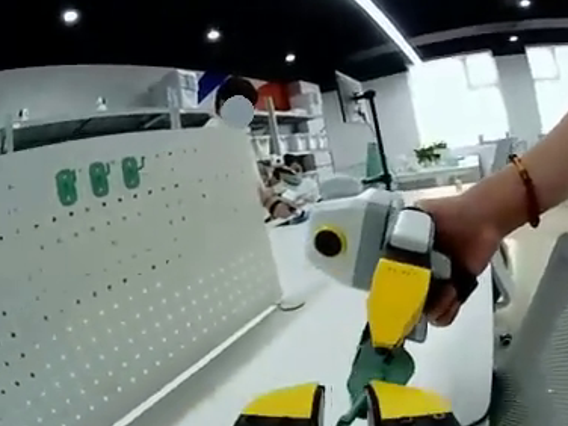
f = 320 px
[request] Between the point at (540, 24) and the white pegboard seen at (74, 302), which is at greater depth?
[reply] point at (540, 24)
